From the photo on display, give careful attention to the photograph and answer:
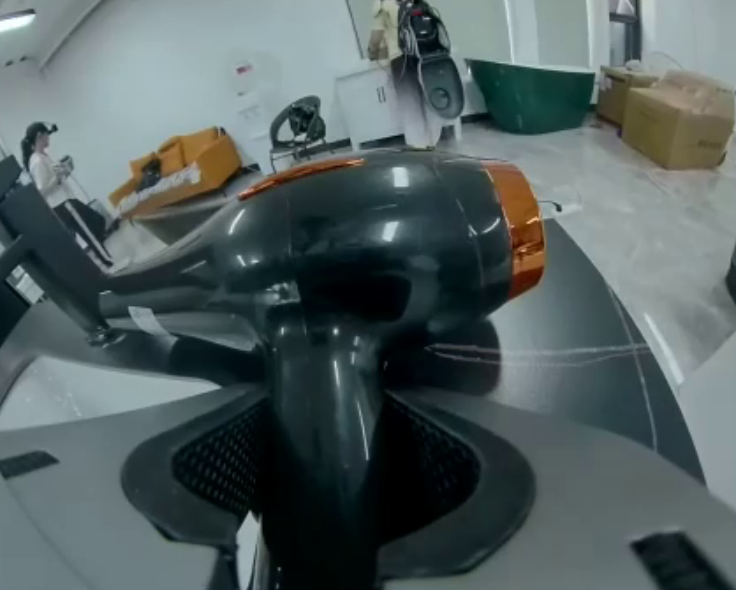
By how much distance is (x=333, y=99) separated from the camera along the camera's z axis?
87.07 inches

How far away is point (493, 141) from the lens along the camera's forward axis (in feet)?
6.357

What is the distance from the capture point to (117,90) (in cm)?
170.3

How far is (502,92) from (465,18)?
891mm

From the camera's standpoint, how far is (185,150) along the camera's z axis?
2.304 m

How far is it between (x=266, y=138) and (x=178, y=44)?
146.3cm

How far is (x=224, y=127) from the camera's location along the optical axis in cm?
228.3

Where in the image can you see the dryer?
(375, 236)

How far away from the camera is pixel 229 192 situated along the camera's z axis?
7.683 ft

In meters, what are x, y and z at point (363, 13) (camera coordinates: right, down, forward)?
(0.038, -2.512, 1.624)

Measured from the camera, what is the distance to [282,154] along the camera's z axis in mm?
1888

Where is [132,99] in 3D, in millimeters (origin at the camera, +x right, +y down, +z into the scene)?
(-2655, -2138, 1832)

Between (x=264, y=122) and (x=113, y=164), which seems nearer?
(x=264, y=122)

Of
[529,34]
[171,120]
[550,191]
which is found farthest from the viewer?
[171,120]

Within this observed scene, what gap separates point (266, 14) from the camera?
59.91 inches

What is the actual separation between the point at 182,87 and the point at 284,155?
1.617m

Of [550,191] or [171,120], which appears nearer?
[550,191]

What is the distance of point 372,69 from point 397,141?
758 mm
